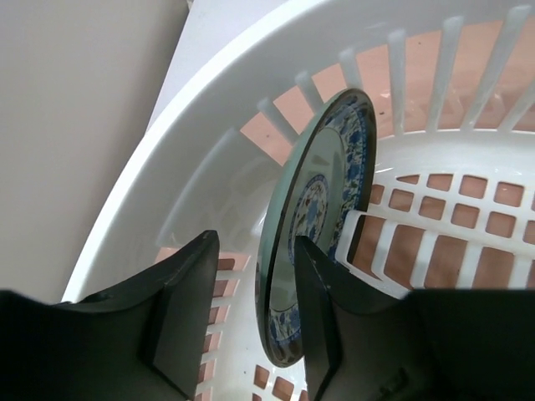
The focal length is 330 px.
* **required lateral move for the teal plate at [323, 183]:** Right
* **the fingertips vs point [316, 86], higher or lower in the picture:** Lower
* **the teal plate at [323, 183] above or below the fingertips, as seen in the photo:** Above
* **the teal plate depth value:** 7.1 inches
